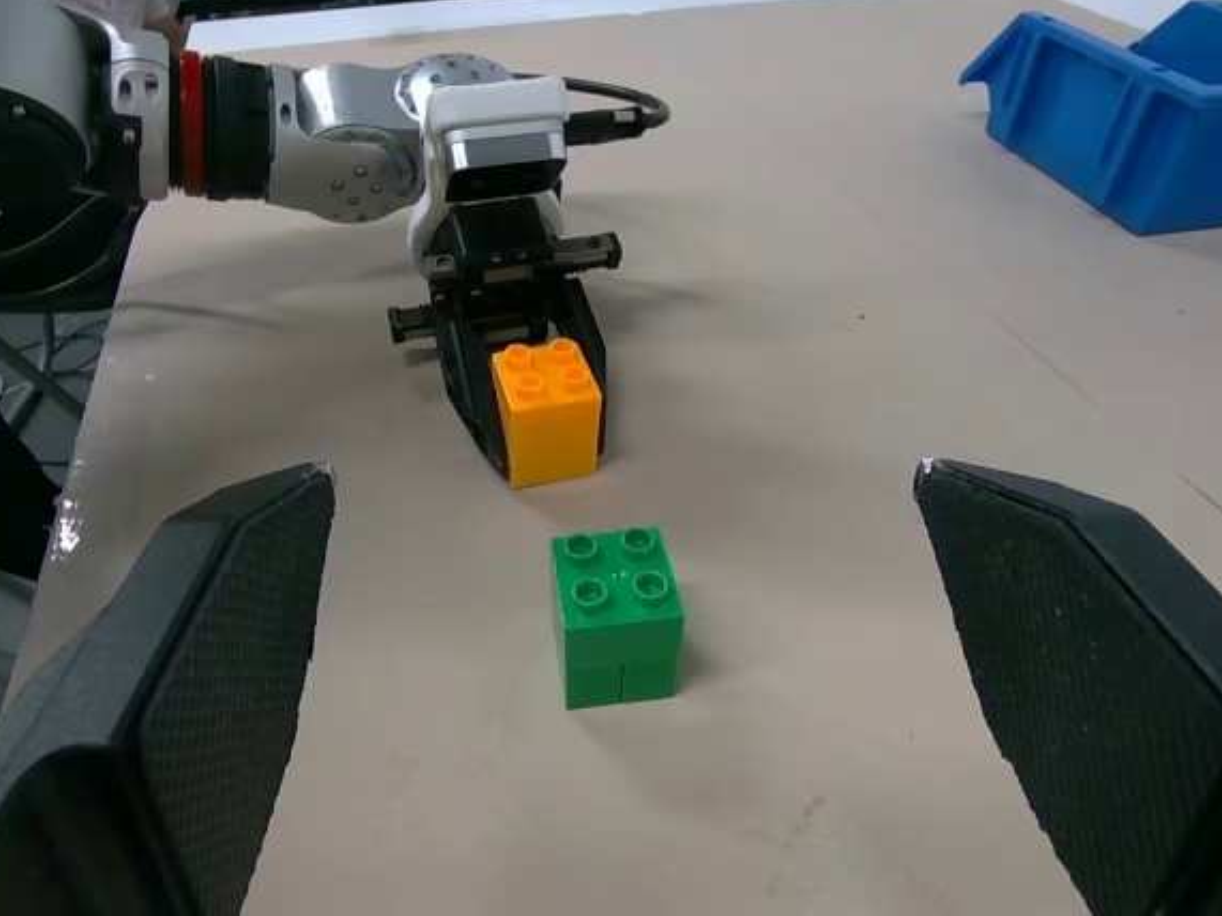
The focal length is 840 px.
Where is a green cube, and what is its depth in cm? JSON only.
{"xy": [615, 596], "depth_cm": 21.8}
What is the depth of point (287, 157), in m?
0.34
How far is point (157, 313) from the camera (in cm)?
41.2
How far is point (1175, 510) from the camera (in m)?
0.29
